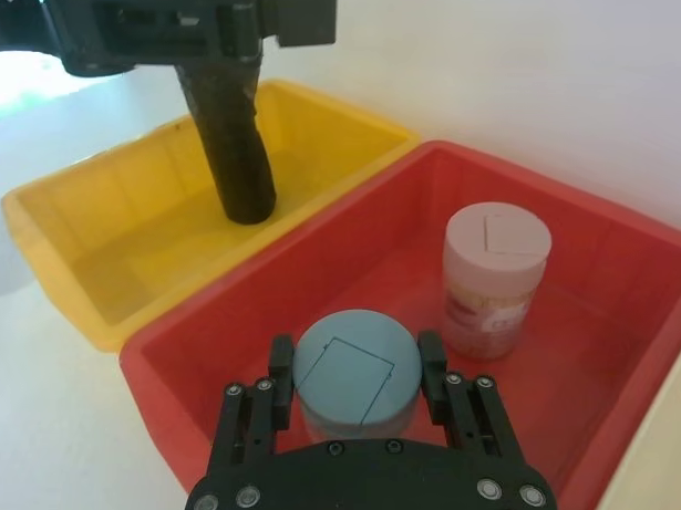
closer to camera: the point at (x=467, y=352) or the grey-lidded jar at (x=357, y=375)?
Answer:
The grey-lidded jar at (x=357, y=375).
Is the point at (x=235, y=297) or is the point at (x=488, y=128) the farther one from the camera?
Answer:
The point at (x=488, y=128).
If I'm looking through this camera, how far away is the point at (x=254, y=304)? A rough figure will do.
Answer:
Approximately 24 cm.
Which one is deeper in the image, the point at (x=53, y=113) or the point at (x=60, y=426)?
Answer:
The point at (x=53, y=113).
